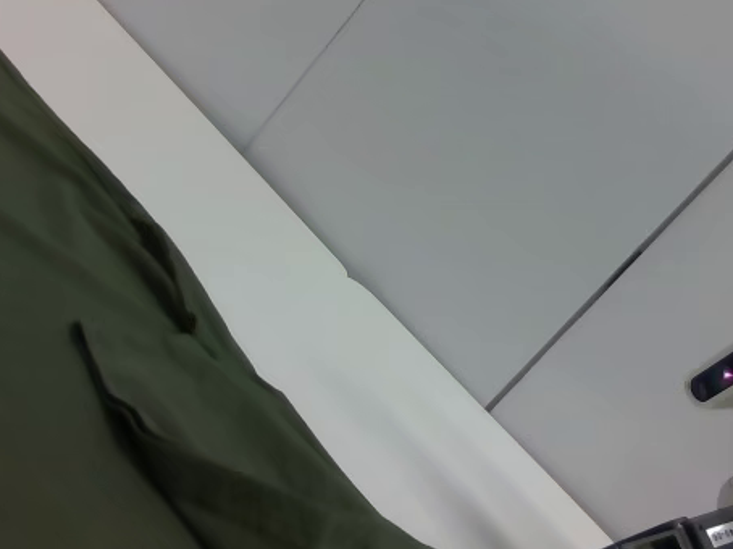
1. What's the depth to the point at (201, 307)? (in inches)
Around 23.9 inches
2. The point at (654, 330) is how far from the camera? (in inches)
Around 34.0 inches
3. For this image, determine the depth of the point at (194, 44). (in inches)
Around 42.5 inches
4. Could you check if the point at (554, 265) is closer to the camera than 70 inches?
Yes
